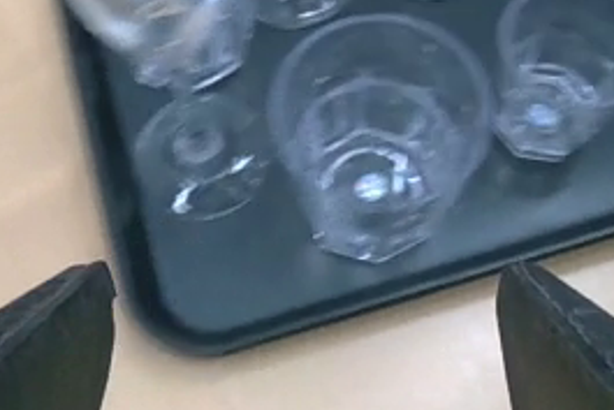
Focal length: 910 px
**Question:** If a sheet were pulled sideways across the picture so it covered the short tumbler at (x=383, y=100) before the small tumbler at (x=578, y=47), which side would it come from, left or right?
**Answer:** Left.

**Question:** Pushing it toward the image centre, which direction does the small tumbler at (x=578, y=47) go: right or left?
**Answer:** Left.

